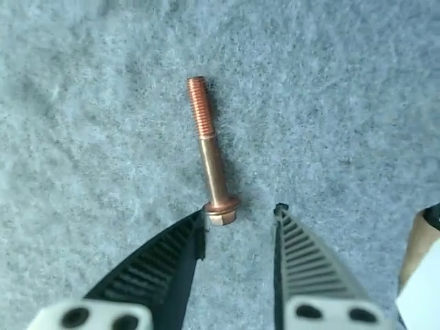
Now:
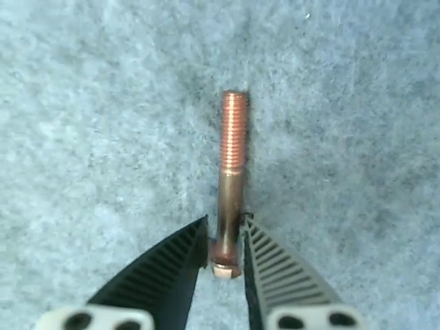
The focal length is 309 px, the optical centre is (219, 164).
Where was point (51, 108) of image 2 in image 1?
out of view
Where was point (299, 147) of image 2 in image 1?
[103, 136]
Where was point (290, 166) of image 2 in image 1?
[101, 149]
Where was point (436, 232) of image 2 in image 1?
[237, 223]
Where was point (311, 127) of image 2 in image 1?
[108, 121]
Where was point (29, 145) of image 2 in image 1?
out of view
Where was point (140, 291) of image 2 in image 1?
on the gripper
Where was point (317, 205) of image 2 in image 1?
[129, 183]
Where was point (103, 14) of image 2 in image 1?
out of view
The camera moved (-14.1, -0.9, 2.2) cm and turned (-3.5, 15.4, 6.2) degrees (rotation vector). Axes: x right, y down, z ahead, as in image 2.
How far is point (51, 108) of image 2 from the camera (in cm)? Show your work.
In image 1: out of view, so can't triangulate
Estimated depth ≈ 10.8 cm
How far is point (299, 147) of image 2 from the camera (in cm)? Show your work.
In image 1: (103, 136)
Lens distortion: small
Without the rotation = (103, 136) rotated by (3.5, -15.4, -6.2) degrees = (-11, 131)
Parallax in x = -11 − 299 = -310 px
Pixels from centre = -11 − 219 = -230 px
Depth = (focal length × move right − pixels from centre × move ahead) ÷ parallax = (309 × (-14.1) − (-230) × 2.2) ÷ (-310) = (-4356.9 − (-506)) ÷ (-310) = -3850.9 ÷ (-310) = 12.4 cm
